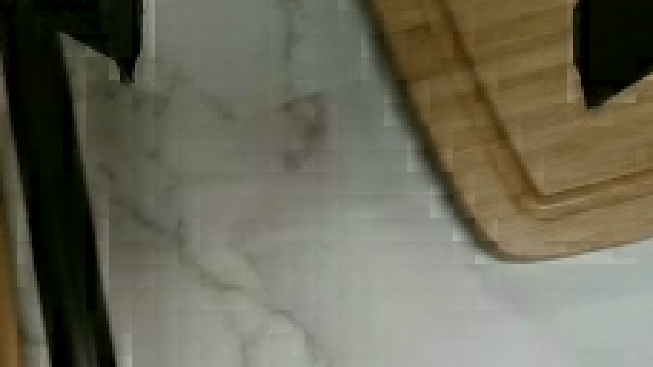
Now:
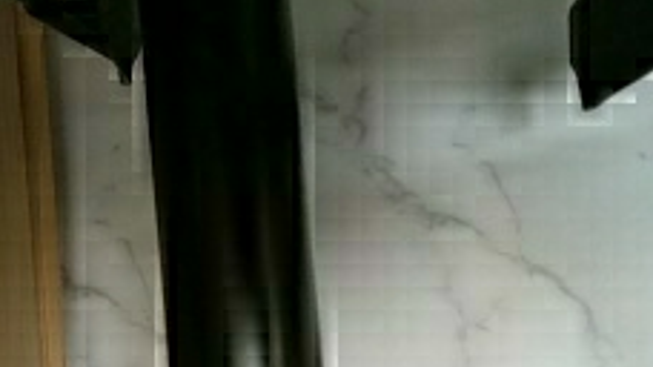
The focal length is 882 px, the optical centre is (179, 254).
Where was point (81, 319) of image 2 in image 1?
[35, 362]
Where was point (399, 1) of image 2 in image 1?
[194, 170]
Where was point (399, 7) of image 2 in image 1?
[194, 173]
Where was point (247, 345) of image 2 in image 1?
[86, 362]
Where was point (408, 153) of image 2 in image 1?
[206, 253]
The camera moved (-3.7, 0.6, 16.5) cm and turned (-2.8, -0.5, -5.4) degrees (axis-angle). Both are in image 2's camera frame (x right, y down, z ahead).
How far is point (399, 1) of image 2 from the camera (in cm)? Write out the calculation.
Match in image 1: (194, 170)
Lens distortion: small
With the camera's turn undone = (194, 170) rotated by (2.8, 0.5, 5.4) degrees = (212, 128)
Parallax in x = 212 - 399 = -187 px
Pixels from centre = 212 - 179 = 33 px
Depth = (focal length * move right - pixels from centre * move ahead) / parallax = (882 * (-3.7) - 33 * 16.5) / (-187) = (-3263.4 - 544.5) / (-187) = -3807.9 / (-187) = 20.4 cm
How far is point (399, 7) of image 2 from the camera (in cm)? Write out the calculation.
Match in image 1: (194, 173)
Lens distortion: small
With the camera's turn undone = (194, 173) rotated by (2.8, 0.5, 5.4) degrees = (211, 131)
Parallax in x = 211 - 399 = -188 px
Pixels from centre = 211 - 179 = 32 px
Depth = (focal length * move right - pixels from centre * move ahead) / parallax = (882 * (-3.7) - 32 * 16.5) / (-188) = (-3263.4 - 528) / (-188) = -3791.4 / (-188) = 20.2 cm
